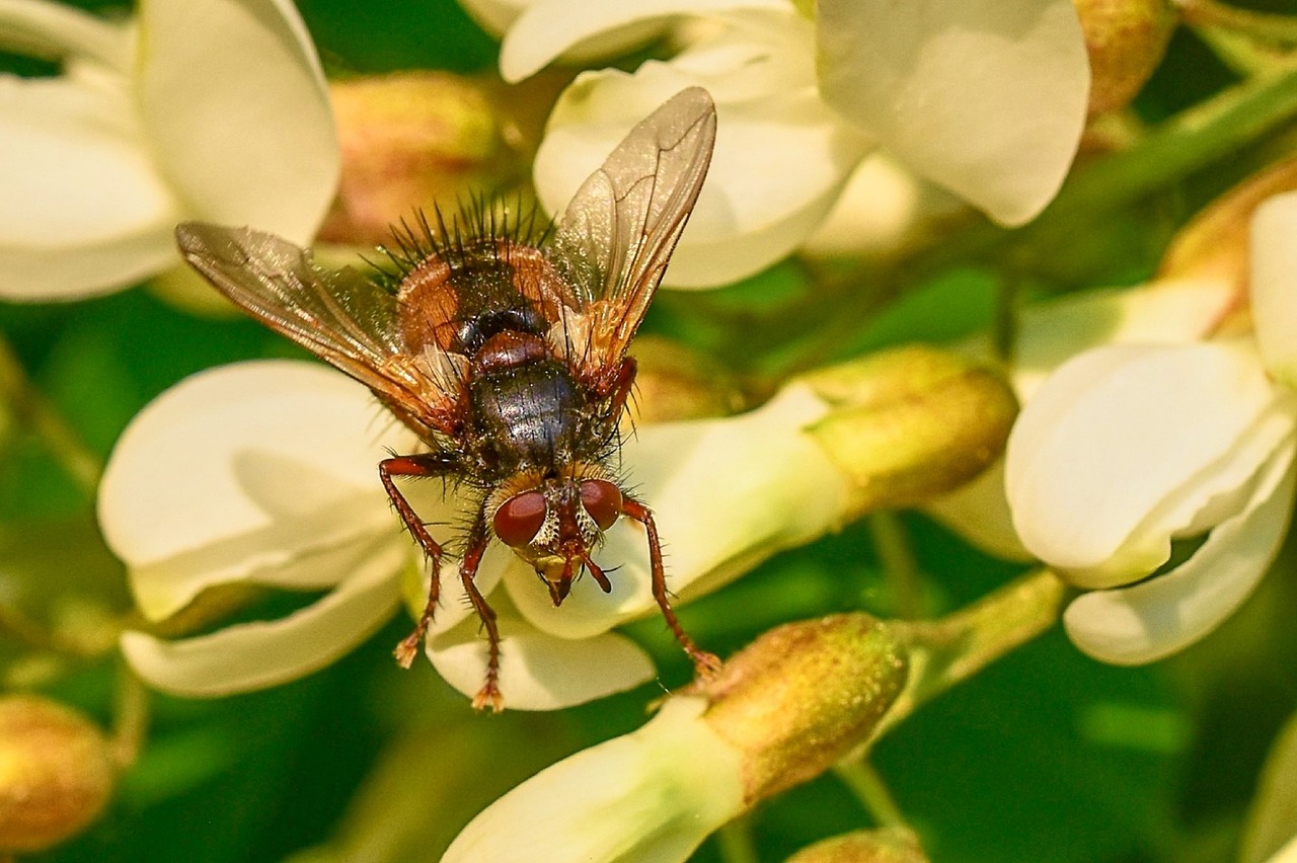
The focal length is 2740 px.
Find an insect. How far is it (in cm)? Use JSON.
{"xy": [504, 357], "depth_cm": 5.8}
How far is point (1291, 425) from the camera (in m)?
0.059
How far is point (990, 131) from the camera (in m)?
0.059
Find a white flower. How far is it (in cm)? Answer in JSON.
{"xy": [348, 542], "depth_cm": 6.2}
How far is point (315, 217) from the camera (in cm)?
6.5
